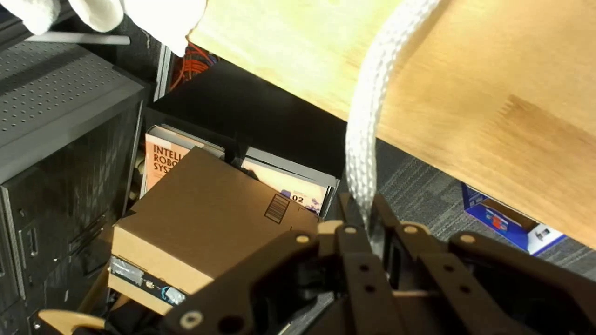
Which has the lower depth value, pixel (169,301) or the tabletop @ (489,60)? The tabletop @ (489,60)
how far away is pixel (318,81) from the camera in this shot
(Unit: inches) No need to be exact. About 10 in
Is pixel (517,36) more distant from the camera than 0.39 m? No
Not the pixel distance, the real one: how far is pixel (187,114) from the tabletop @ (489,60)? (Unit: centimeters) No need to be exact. About 72 cm
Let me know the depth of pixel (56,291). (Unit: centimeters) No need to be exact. About 134 cm
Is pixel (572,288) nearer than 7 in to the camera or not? Yes
